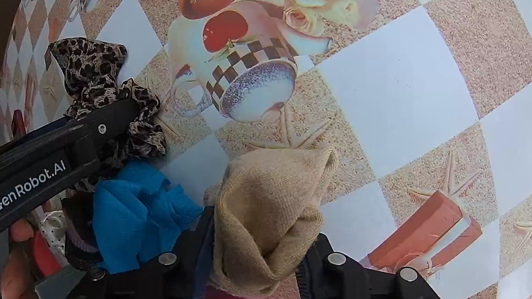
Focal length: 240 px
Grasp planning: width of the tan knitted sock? 43 mm wide.
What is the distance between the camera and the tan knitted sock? Roughly 91 mm.
